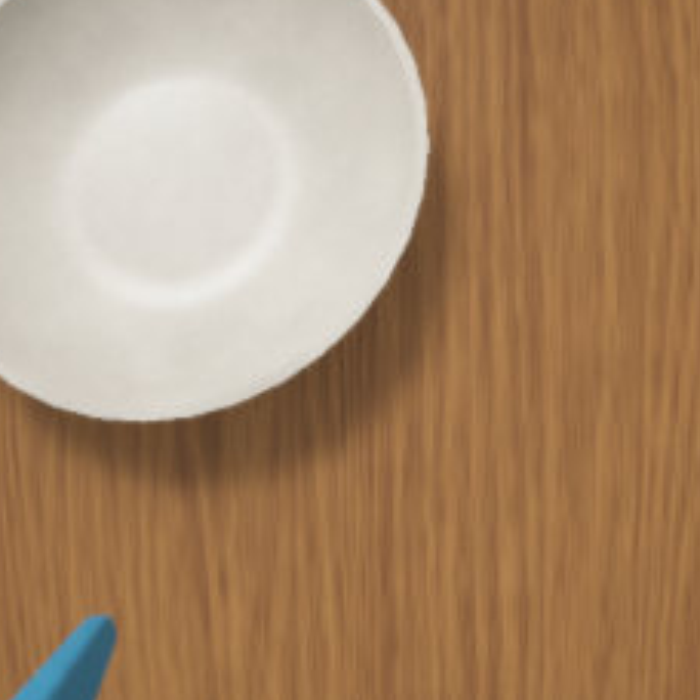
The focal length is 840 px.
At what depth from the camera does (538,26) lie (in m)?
0.254

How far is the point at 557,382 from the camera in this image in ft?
0.811

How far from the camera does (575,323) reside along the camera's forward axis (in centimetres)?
24.8

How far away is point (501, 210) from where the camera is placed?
9.84 inches

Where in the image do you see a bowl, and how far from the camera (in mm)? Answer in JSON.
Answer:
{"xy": [167, 167], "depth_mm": 245}

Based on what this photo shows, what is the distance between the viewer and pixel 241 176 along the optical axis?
245 mm
